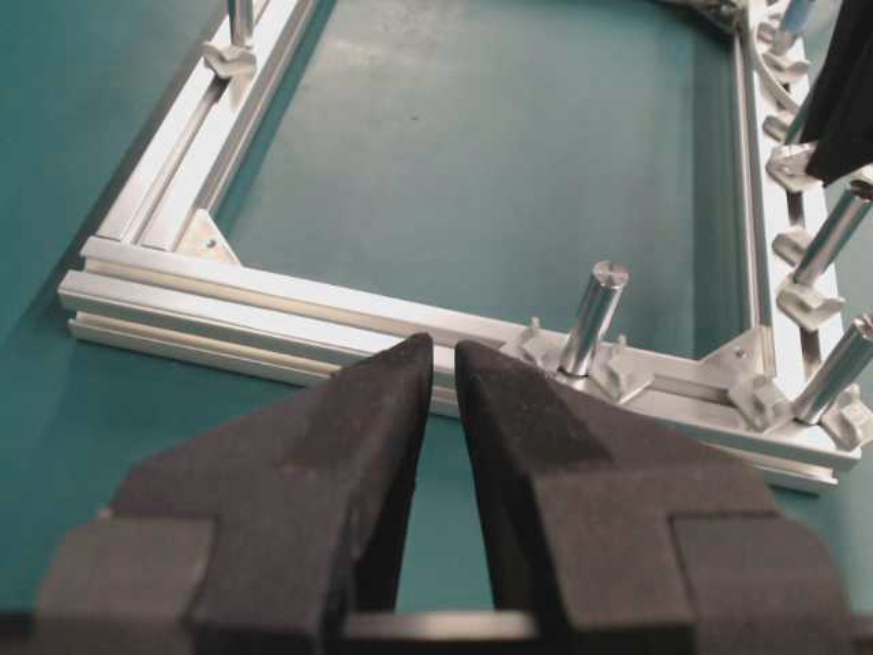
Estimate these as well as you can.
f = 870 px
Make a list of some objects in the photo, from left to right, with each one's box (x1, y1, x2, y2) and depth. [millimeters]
- silver aluminum frame: [59, 0, 861, 493]; 338 mm
- silver metal rod: [559, 262, 630, 377]; 291 mm
- silver metal rod: [784, 87, 814, 145]; 410 mm
- silver metal rod: [793, 314, 873, 424]; 300 mm
- silver metal rod: [793, 177, 873, 287]; 328 mm

